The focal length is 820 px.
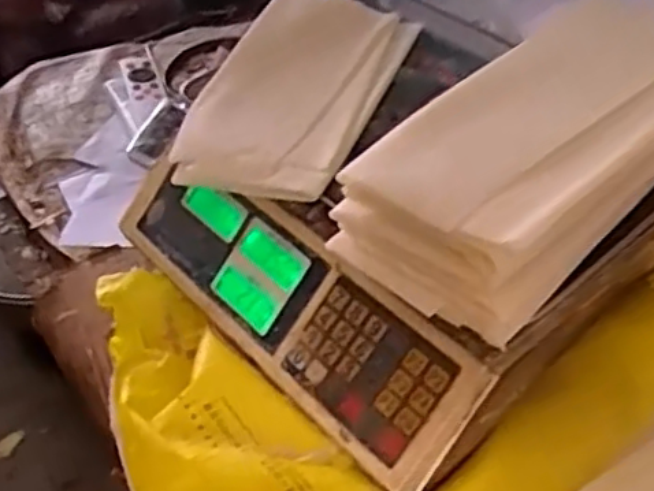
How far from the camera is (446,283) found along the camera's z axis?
1.432 feet

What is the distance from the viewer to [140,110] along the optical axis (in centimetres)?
86.4

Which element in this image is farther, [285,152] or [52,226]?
[52,226]

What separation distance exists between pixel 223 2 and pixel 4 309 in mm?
884

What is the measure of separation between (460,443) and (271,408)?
12.8 centimetres

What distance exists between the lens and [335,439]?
522mm

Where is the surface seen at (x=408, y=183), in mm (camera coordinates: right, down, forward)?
(45, -34, 458)

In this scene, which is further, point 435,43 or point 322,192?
point 435,43

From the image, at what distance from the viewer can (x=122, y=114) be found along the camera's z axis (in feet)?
2.850

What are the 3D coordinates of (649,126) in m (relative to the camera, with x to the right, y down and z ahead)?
(0.180, -0.067, 0.463)

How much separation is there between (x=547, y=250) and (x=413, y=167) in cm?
8.7

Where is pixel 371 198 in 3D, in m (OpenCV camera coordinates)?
(0.025, -0.026, 0.462)

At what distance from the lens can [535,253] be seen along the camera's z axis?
43.2 centimetres

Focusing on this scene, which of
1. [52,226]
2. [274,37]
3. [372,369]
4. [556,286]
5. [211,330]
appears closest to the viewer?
[556,286]

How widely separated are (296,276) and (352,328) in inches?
2.33

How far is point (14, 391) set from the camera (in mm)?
1157

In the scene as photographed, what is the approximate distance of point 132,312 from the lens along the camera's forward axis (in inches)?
25.17

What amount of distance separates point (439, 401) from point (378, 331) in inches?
2.35

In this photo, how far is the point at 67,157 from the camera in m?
0.828

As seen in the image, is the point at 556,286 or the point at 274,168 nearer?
the point at 556,286

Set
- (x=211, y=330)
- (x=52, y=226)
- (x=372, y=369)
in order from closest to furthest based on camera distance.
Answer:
(x=372, y=369) < (x=211, y=330) < (x=52, y=226)

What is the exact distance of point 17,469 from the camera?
1.117 meters

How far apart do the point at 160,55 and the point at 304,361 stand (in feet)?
1.841
